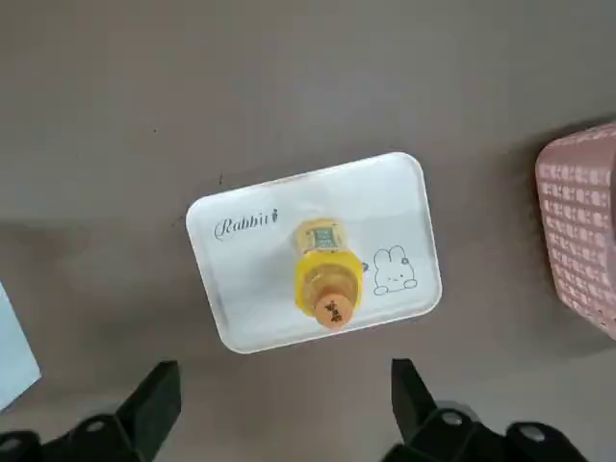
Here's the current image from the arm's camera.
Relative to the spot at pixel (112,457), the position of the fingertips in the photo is higher.
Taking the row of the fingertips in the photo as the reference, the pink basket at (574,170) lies above it.
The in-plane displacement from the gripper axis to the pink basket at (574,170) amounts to 28.3 cm right and 9.2 cm up.
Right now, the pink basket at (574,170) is 38.4 cm from the gripper tips.
